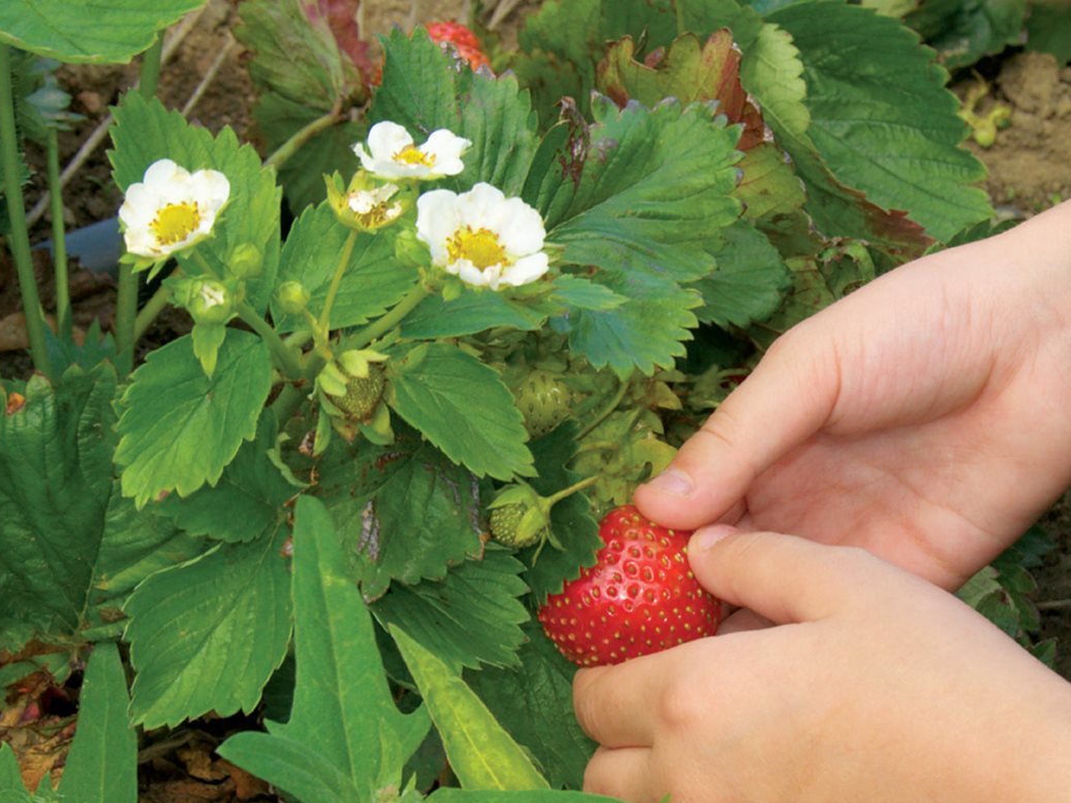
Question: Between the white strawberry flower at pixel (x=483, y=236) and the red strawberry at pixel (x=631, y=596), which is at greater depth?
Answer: the red strawberry

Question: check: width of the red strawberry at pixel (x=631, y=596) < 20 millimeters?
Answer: nope

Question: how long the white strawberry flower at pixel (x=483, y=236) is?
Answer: about 2.5 centimeters

